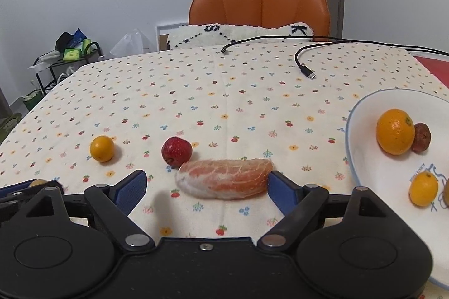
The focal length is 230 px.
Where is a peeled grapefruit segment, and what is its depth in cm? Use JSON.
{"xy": [225, 179], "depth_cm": 15.1}
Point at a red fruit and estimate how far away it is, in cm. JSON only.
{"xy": [176, 151], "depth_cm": 18.2}
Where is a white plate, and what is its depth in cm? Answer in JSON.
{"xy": [387, 180], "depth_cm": 13.7}
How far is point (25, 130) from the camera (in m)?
0.270
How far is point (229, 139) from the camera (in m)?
0.210
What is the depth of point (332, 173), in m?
0.162
